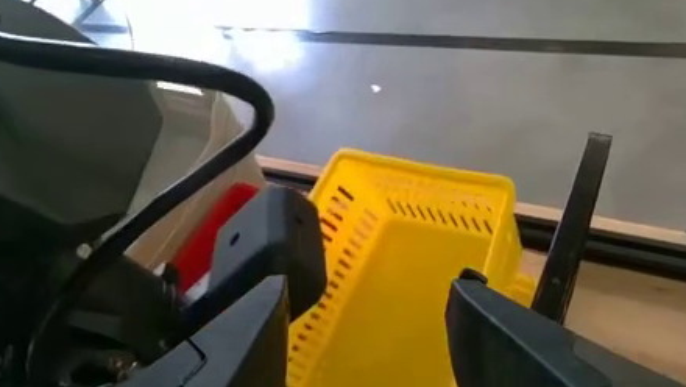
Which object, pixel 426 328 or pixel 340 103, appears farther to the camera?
pixel 340 103

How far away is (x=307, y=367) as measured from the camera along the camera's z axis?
36.6cm

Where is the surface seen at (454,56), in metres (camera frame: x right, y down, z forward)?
(0.409, -0.502, 1.900)

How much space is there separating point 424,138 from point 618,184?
580 millimetres

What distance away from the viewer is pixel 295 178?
1.646ft

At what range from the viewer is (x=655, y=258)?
14.87 inches

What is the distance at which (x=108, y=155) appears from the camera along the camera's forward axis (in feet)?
0.47

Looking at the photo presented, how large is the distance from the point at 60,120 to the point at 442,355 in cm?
28.1

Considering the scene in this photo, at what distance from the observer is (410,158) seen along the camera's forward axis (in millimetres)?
1638

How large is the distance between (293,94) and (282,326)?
6.540ft

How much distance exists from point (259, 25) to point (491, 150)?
140.9 centimetres

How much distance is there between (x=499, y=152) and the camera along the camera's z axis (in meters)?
1.55

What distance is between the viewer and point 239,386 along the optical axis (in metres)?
0.06

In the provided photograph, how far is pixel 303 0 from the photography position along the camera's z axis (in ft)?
8.15

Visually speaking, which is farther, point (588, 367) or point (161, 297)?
point (161, 297)

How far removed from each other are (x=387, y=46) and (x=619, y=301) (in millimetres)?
1813

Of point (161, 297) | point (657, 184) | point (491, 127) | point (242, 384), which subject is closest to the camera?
point (242, 384)

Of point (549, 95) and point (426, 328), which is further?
point (549, 95)

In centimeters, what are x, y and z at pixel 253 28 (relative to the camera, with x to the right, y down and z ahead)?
(-43.3, -79.0, 244.6)

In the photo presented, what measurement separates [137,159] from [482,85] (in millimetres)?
1744

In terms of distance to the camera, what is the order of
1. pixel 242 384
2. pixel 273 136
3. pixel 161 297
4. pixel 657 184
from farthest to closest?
pixel 273 136 > pixel 657 184 > pixel 161 297 > pixel 242 384

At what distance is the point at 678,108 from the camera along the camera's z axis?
4.843ft

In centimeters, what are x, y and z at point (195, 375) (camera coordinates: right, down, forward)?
(-1.9, 2.3, 6.2)
